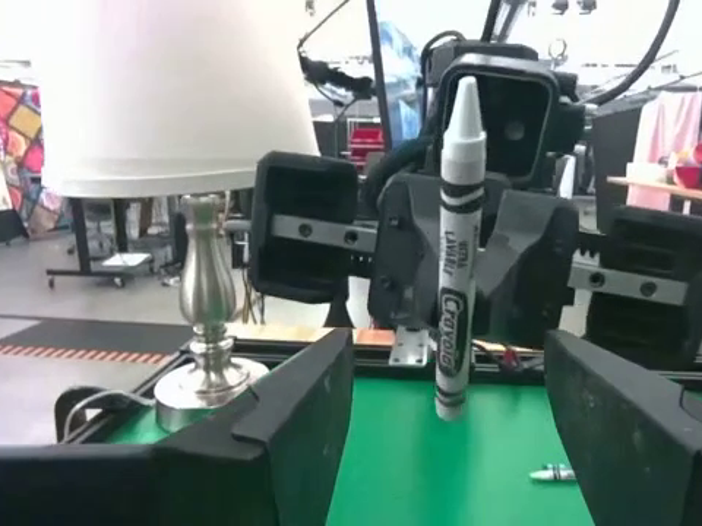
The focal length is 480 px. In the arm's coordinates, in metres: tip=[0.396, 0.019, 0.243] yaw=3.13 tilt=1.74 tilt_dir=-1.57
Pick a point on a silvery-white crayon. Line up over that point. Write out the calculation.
Silvery-white crayon: pixel (454, 249)
Where the gripper would land: (451, 349)
Gap right in the picture ≈ 0.001 m
Gap up in the picture ≈ 0.006 m
Picture right, in the arm's axes = (cos(yaw), sin(yaw)) = (cos(3.13), sin(3.13)) = (-1.000, 0.012)
Picture up, in the arm's axes = (-sin(yaw), cos(yaw)) = (-0.012, -1.000)
Move = gap right × picture right + gap up × picture up = 0.001 × (-1.000, 0.012) + 0.006 × (-0.012, -1.000) = (-0.001, -0.006) m
Goal = tip + move = (0.396, 0.019) + (-0.001, -0.006) = (0.395, 0.013) m
Length of the move = √((-0.001)² + (-0.006)²) = 0.006 m
Lined up before moving (within 0.02 m)? 0.006 < 0.02, so yes
